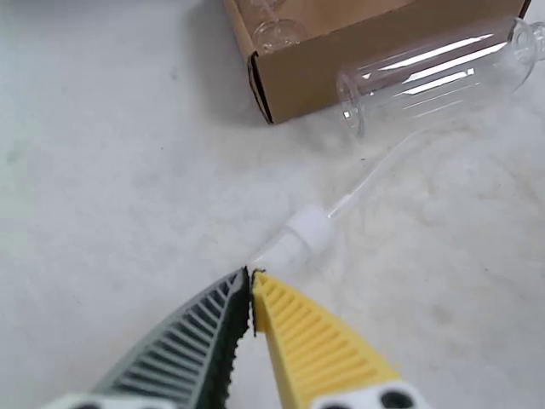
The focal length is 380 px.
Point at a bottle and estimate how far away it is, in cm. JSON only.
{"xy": [424, 85], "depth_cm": 22.3}
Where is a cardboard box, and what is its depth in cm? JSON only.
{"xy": [294, 78], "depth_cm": 21.0}
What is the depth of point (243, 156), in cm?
23.2
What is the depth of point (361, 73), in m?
0.22
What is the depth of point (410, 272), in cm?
17.9
